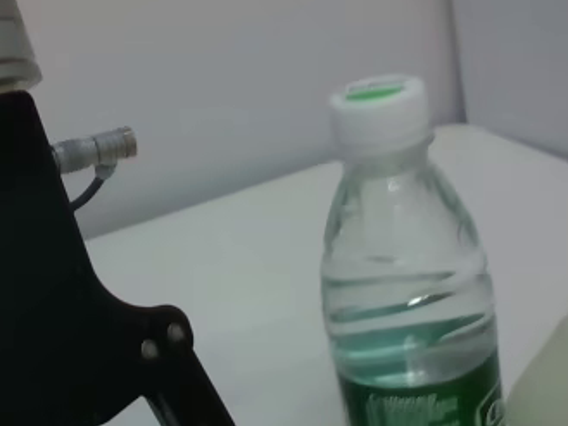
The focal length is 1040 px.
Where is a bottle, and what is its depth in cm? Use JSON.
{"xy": [410, 306], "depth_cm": 34.7}
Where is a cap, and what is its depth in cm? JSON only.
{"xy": [378, 114], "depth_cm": 32.2}
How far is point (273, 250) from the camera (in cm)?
68.9
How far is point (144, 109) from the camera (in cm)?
77.1
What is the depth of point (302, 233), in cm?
70.5
